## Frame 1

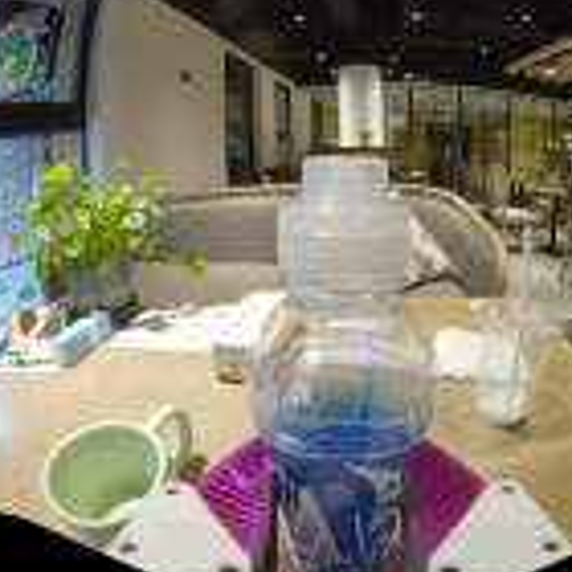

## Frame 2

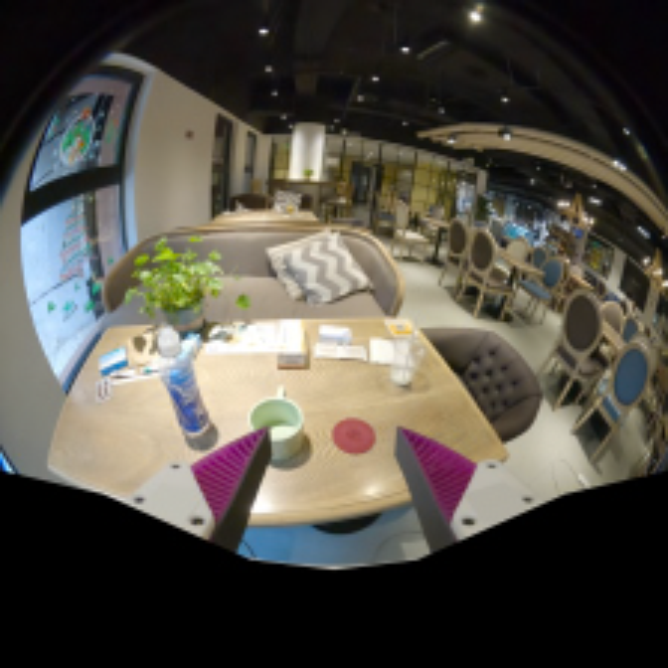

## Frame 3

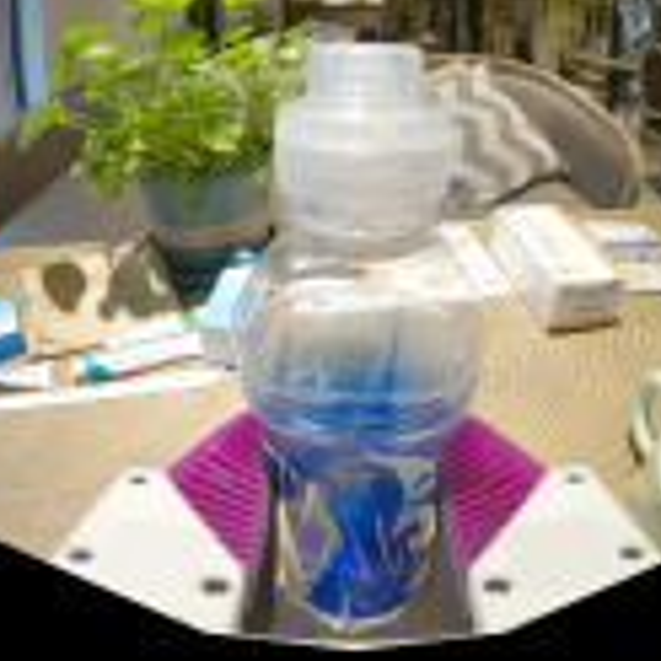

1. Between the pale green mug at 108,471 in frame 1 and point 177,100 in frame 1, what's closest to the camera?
the pale green mug at 108,471 in frame 1
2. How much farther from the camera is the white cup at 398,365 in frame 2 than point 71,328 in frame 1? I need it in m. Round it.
0.15 m
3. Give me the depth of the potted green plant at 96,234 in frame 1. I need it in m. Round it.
around 0.52 m
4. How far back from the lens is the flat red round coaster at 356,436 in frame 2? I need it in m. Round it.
around 0.51 m
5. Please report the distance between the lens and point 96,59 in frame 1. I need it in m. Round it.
around 1.53 m
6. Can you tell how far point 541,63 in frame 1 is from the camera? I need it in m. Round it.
around 3.55 m
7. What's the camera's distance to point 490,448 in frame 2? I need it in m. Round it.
around 0.49 m
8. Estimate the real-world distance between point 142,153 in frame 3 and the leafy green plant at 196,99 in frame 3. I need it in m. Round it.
around 0.07 m
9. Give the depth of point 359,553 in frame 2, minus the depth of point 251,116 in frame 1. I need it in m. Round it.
-3.60 m
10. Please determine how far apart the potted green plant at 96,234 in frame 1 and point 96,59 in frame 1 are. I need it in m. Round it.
around 1.83 m
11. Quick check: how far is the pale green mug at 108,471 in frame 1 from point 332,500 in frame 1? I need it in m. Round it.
around 0.23 m
